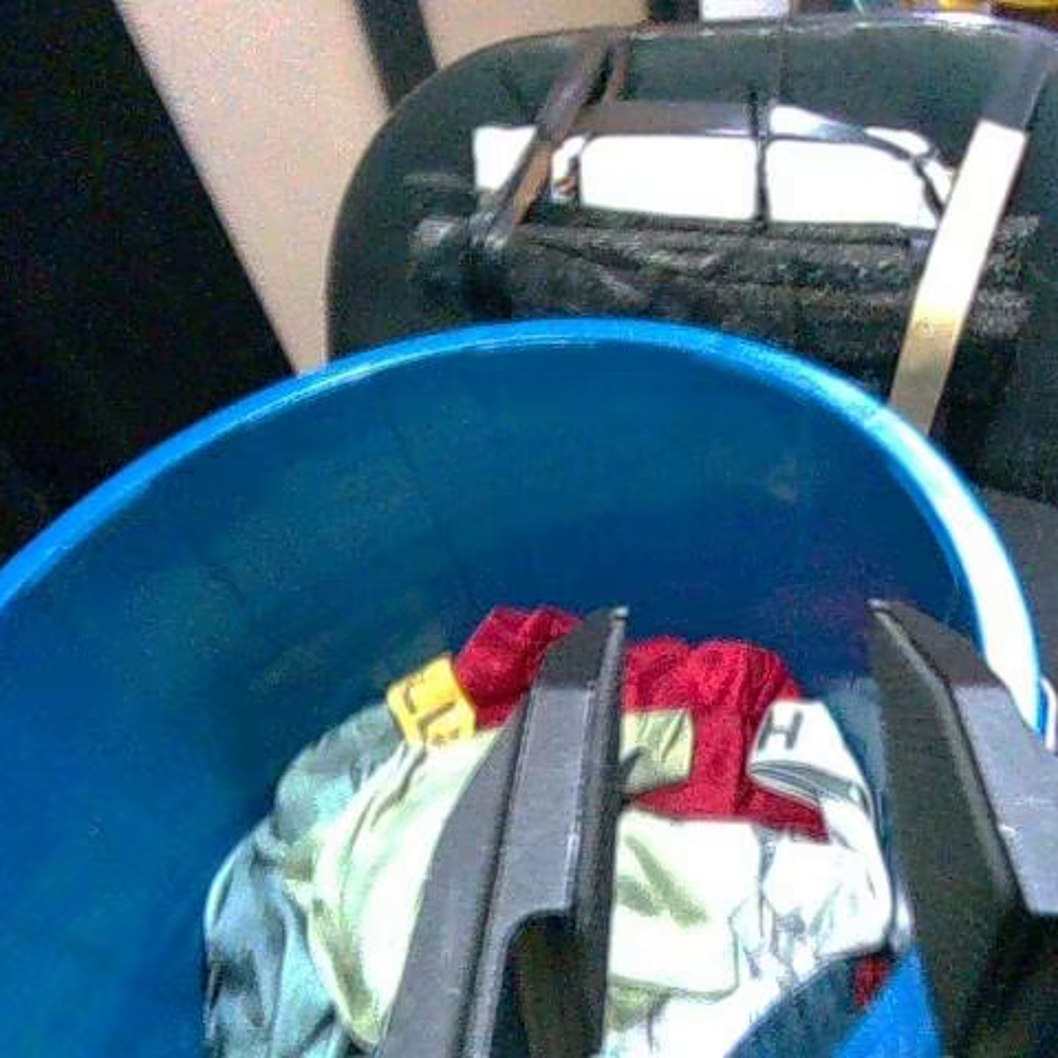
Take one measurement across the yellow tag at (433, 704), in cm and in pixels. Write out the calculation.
True size ≈ 3.0 cm
Endpoints: (398, 720), (461, 693)
Size in the image = √((461 - 398)² + (720 - 693)²) = 69 px
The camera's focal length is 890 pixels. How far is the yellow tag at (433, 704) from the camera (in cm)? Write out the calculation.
Depth = focal length × true size / size in the image = 890 × 3.0 / 69 = 38.7 cm
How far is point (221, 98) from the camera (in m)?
0.650
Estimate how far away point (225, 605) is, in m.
0.342
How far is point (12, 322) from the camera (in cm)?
35.5
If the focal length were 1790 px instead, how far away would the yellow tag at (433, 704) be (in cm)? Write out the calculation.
Depth = focal length × true size / size in the image = 1790 × 3.0 / 69 = 77.8 cm
